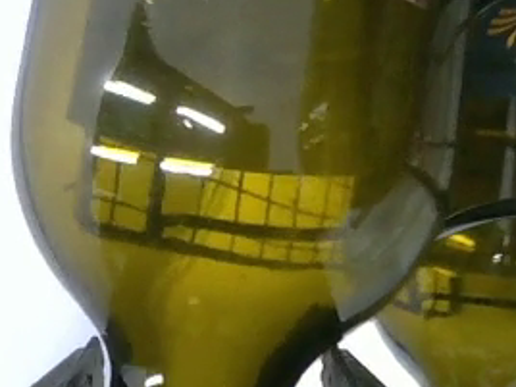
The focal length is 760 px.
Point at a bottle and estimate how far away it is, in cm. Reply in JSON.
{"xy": [224, 103], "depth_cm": 10.2}
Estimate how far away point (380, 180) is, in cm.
10.8
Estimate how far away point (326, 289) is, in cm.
11.0
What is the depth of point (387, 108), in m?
0.108
